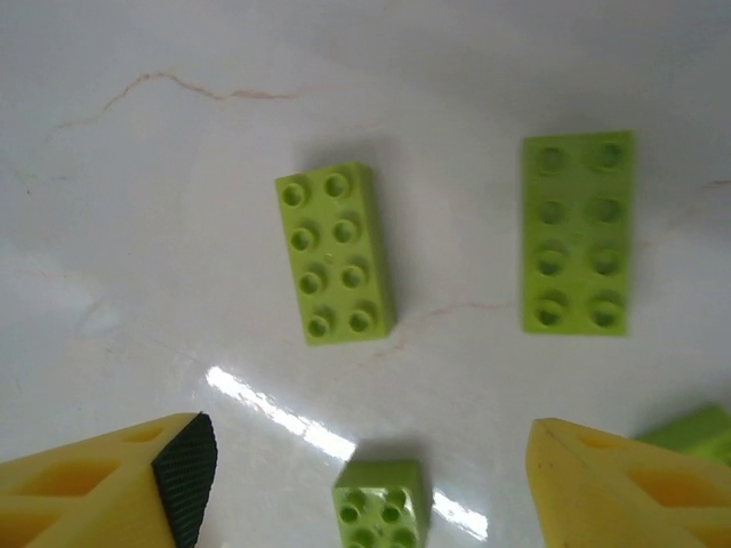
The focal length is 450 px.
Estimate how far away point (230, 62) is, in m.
0.181
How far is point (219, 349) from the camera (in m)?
0.201
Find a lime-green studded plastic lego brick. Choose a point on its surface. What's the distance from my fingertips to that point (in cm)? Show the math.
Where the fingertips would meet: at (369, 434), depth ≈ 9.4 cm
Lime-green studded plastic lego brick: at (577, 176), depth ≈ 13.7 cm
Ahead = object depth − fingertip depth = 13.7 − 9.4 = 4.3 cm
Right of the fingertips ≈ 6.4 cm
Down from the fingertips ≈ -6.4 cm
Total distance = √(ahead² + right² + down²) = √(4.3² + 6.4² + (-6.4)²) = 10.0 cm
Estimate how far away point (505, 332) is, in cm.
16.7
